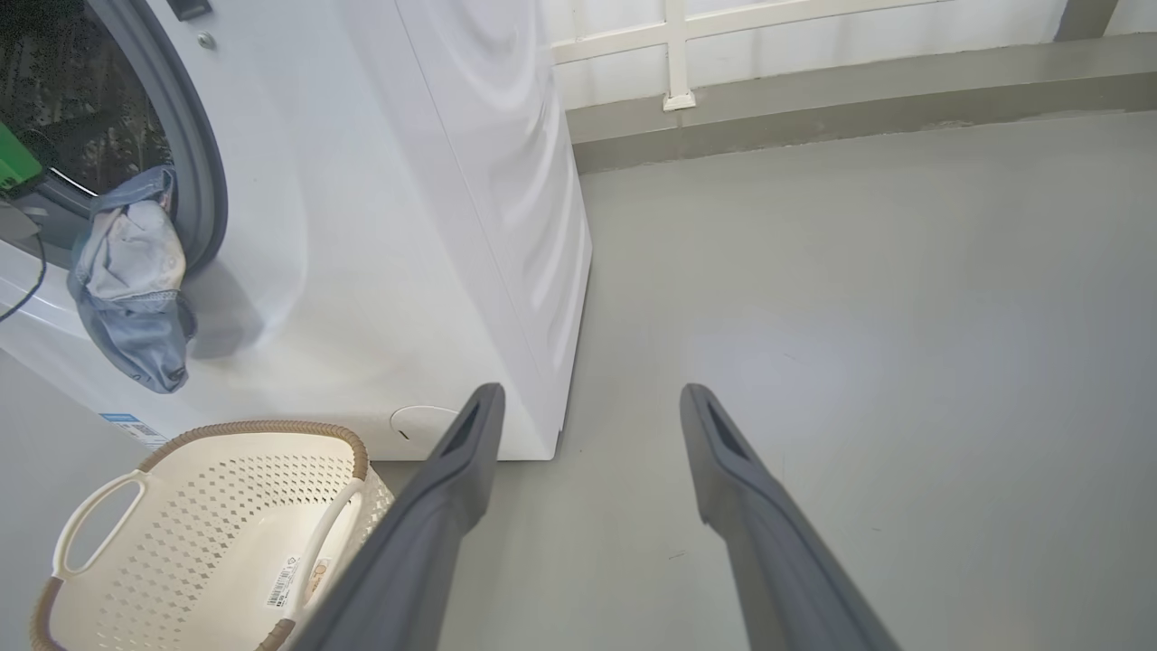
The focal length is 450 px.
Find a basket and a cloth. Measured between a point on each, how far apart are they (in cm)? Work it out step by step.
Basket: at (263, 500), depth ≈ 49.4 cm
Cloth: at (126, 274), depth ≈ 29.1 cm
Gap across the image ≈ 23.8 cm
Depth gap = 49.4 − 29.1 = 20.3 cm
Straight-line distance = √(gap across the image² + depth gap²) = √(23.8² + 20.3²) = 31.3 cm
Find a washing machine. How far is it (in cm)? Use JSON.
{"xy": [355, 118], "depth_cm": 22.5}
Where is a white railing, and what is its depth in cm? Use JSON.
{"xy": [700, 28], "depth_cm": 83.2}
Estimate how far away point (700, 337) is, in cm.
56.3
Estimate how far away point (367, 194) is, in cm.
25.5
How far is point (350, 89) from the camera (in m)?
0.21
